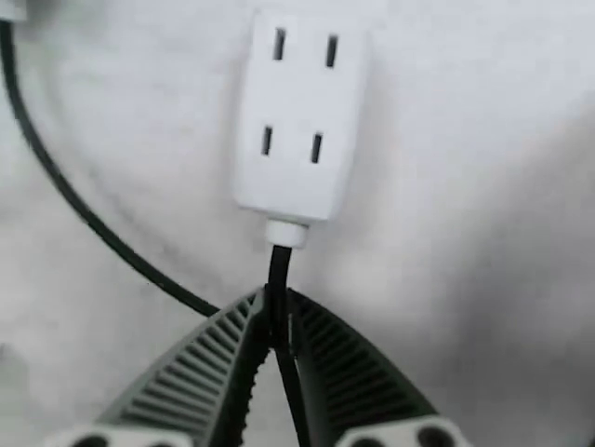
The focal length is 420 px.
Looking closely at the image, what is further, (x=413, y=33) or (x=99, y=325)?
(x=99, y=325)

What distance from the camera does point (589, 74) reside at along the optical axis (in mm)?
124

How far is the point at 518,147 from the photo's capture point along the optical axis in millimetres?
133

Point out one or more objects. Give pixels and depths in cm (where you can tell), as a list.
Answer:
- black cord (277, 268)
- white outlet block (297, 122): 10.2 cm

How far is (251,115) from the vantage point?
10.4 centimetres

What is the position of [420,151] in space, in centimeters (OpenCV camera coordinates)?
(3.9, -2.4, 13.5)

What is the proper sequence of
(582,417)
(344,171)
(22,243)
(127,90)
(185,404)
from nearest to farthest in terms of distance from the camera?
(185,404), (344,171), (127,90), (22,243), (582,417)

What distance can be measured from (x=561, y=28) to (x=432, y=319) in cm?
10.4

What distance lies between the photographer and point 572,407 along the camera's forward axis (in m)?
0.178

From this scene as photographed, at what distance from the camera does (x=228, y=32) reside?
0.397 ft

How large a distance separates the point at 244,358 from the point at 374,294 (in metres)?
0.071

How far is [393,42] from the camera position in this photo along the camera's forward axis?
12.2 centimetres

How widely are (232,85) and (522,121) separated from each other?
9.0 centimetres

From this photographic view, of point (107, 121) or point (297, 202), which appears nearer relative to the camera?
point (297, 202)

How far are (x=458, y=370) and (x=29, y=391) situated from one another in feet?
0.598

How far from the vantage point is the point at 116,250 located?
0.141m

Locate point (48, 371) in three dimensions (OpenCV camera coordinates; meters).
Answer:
(-0.104, 0.061, 0.176)

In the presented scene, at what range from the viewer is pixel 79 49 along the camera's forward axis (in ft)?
0.405
